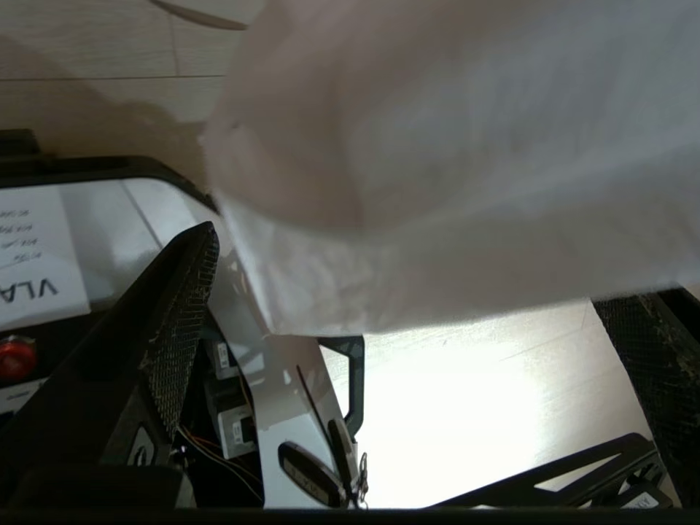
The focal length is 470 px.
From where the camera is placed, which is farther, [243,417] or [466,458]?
[466,458]

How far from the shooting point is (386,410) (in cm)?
98.5

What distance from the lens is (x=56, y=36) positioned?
0.491 metres

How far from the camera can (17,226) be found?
318mm

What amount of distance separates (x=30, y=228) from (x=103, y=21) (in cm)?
28.0

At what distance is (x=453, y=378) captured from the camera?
1.027m

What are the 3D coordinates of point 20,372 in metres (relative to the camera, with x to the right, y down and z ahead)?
(-0.238, 0.079, 0.349)

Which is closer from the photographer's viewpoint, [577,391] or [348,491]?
[348,491]

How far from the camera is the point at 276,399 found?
0.470m

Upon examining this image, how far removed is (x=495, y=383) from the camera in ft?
3.626

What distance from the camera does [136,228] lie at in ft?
1.174

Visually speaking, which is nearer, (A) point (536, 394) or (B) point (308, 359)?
(B) point (308, 359)

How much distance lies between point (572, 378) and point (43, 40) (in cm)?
129.9

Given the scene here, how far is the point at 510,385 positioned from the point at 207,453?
0.799 metres

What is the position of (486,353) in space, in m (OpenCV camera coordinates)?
(0.304, 0.202, 1.034)

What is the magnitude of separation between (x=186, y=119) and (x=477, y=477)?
1205mm

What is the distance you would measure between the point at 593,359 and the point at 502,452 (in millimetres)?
361

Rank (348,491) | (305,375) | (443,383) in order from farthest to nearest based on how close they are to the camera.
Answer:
(443,383) → (305,375) → (348,491)

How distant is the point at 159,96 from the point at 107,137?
0.253ft

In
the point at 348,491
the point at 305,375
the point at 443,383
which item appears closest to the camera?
the point at 348,491

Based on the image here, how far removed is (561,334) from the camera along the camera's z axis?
3.666ft

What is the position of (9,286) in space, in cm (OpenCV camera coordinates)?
(-23.1, 1.6, 33.0)

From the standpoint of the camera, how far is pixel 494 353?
41.12 inches
